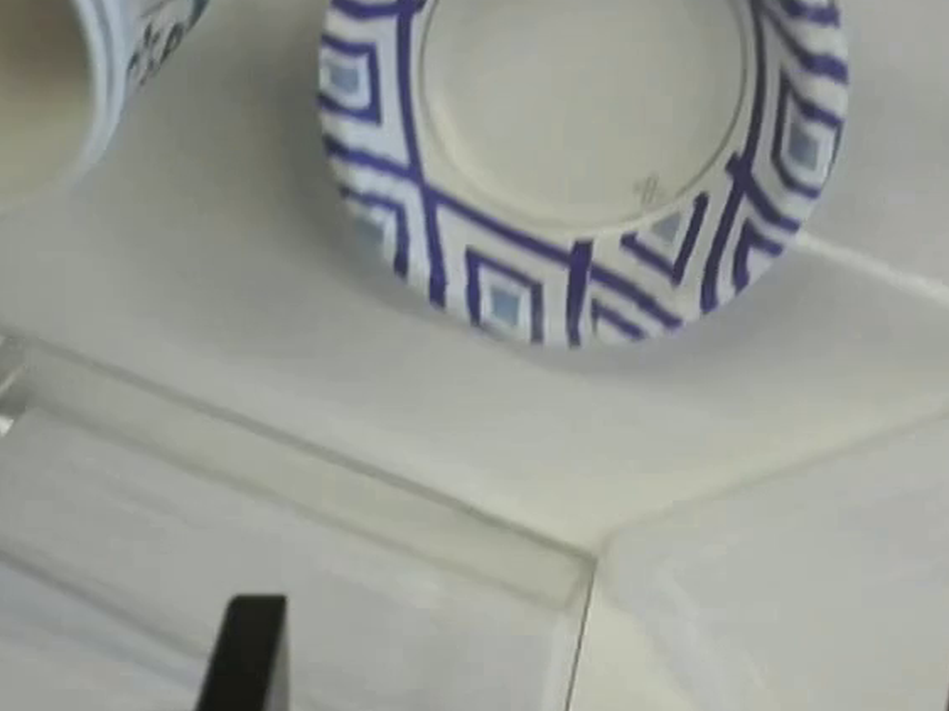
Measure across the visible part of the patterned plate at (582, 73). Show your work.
Real size: about 14.9 cm
Edges: (324, 127), (841, 127)
Apparent size = 841 - 324 = 517 px
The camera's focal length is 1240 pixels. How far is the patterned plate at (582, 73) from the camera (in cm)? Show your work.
Distance = focal length * real size / apparent size = 1240 * 14.9 / 517 = 35.7 cm
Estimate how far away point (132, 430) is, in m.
0.517
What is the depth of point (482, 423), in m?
0.472
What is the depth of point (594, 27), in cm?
37.4
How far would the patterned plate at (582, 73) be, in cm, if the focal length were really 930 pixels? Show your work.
Distance = focal length * real size / apparent size = 930 * 14.9 / 517 = 26.8 cm
